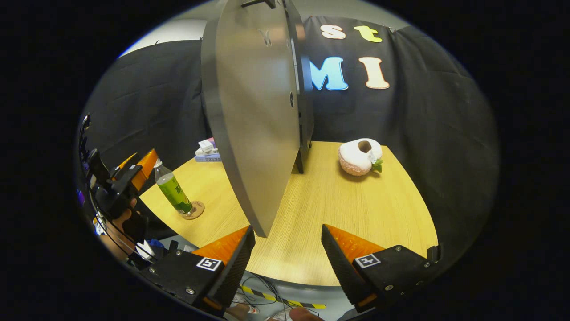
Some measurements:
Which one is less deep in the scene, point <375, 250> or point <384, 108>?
Point <375, 250>.
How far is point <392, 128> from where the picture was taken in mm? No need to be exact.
About 684 millimeters.
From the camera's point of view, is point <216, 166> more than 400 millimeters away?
Yes.
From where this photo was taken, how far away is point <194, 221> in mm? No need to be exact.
About 325 millimeters.
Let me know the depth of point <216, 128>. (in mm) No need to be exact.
About 96 millimeters.
